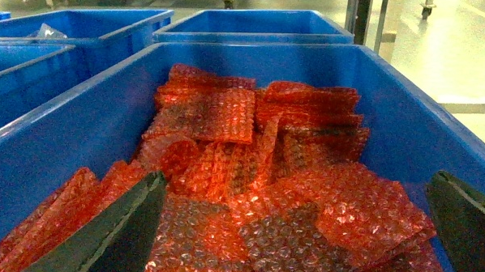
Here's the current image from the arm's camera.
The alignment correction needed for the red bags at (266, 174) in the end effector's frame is 0.8 cm to the left and 14.4 cm down.
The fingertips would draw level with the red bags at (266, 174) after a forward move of 16.5 cm.
